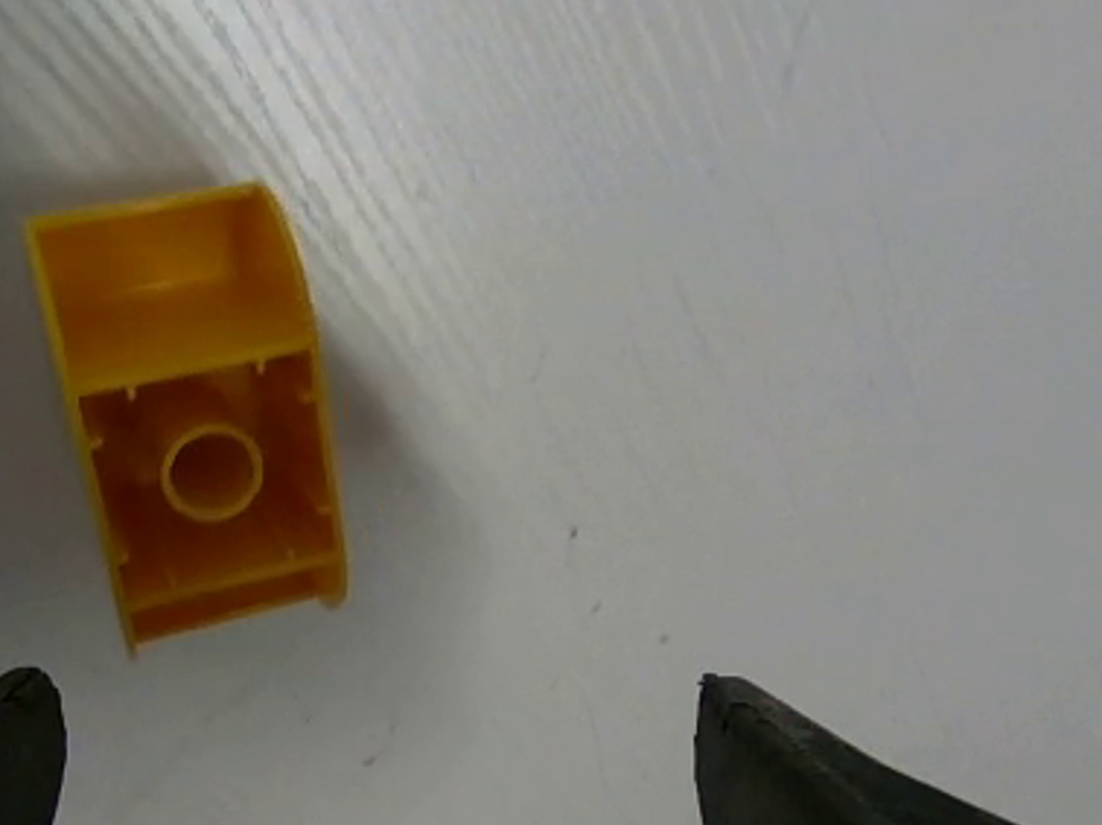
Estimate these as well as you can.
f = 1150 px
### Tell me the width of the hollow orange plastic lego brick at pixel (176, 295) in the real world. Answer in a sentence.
Side to side, the width of the hollow orange plastic lego brick at pixel (176, 295) is about 0.031 metres.

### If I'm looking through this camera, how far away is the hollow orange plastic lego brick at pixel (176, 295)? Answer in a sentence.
The hollow orange plastic lego brick at pixel (176, 295) sits 0.155 metres from the camera.

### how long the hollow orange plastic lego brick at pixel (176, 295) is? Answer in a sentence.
From one end to the other, the hollow orange plastic lego brick at pixel (176, 295) is roughly 0.058 metres.

